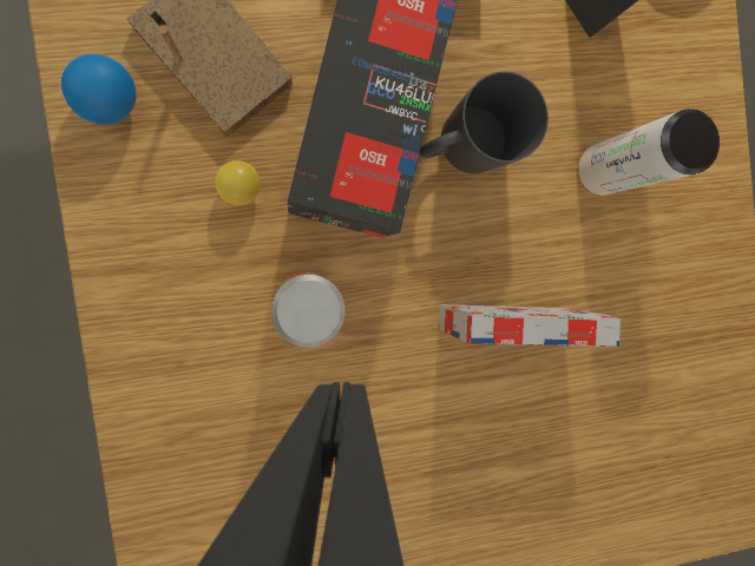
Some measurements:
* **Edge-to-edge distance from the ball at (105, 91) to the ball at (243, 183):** 0.088m
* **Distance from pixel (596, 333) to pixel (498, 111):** 0.234m
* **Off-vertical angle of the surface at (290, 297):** 90 deg
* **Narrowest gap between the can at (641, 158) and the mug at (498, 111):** 0.076m
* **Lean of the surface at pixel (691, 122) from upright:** 90 deg
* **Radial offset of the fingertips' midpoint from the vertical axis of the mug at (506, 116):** 0.229m
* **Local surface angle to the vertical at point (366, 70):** 90 deg
